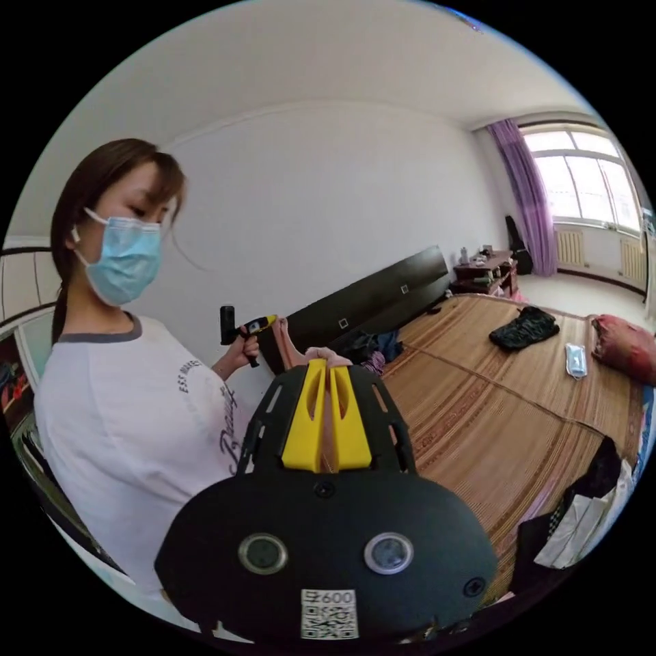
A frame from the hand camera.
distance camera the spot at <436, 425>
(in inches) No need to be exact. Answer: 29
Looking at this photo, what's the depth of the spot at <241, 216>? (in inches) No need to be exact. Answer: 41
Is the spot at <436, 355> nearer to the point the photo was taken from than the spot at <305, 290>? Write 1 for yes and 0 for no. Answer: 1
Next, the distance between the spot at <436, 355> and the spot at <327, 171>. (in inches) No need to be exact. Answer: 60
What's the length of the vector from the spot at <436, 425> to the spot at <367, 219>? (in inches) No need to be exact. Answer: 57
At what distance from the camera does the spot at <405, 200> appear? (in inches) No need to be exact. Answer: 54
